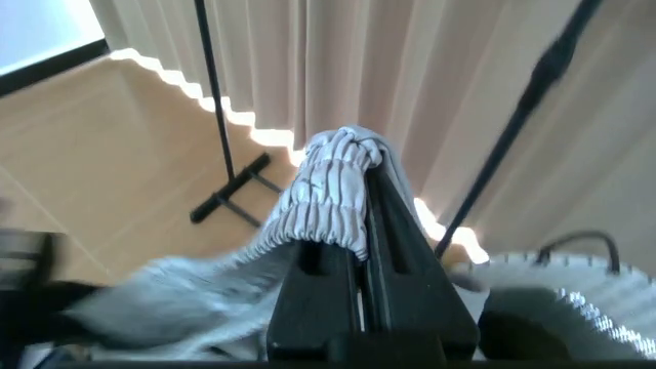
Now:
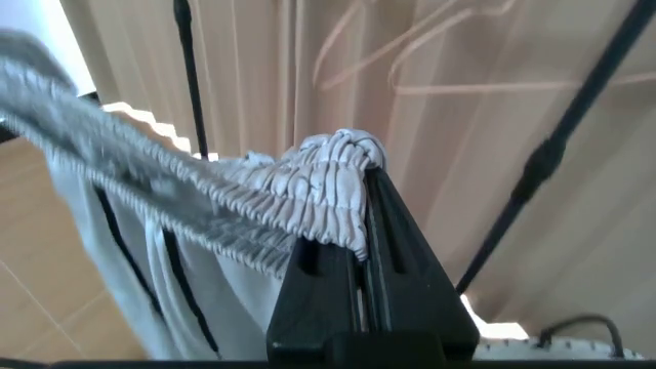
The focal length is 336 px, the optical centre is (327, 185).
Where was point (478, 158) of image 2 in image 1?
[492, 85]
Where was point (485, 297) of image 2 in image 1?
[492, 231]
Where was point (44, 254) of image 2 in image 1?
[72, 189]
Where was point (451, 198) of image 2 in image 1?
[463, 129]
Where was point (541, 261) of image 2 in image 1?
[550, 193]
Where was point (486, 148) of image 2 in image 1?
[501, 73]
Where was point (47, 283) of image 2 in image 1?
[77, 214]
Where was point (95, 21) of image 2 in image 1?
out of view
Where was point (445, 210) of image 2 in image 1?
[456, 143]
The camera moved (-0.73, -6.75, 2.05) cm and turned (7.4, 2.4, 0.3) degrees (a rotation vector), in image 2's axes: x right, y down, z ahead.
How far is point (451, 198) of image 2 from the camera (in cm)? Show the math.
Match in image 1: (463, 129)
Lens distortion: small
With the camera's turn undone = (463, 129) rotated by (-7.4, -2.4, -0.3) degrees = (445, 173)
Shift in y = 173 - 198 = -25 px
Pixels from centre = 173 - 185 = -12 px
Depth = (focal length * move down - pixels from centre * move ahead) / shift = (336 * (-6.75) - (-12) * 2.05) / (-25) = (-2268 - (-24.6)) / (-25) = -2243.4 / (-25) = 89.7 cm
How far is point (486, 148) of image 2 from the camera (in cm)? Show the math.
Match in image 1: (501, 73)
Lens distortion: small
With the camera's turn undone = (501, 73) rotated by (-7.4, -2.4, -0.3) degrees = (478, 120)
Shift in y = 120 - 148 = -28 px
Pixels from centre = 120 - 185 = -65 px
Depth = (focal length * move down - pixels from centre * move ahead) / shift = (336 * (-6.75) - (-65) * 2.05) / (-28) = (-2268 - (-133.25)) / (-28) = -2134.75 / (-28) = 76.2 cm
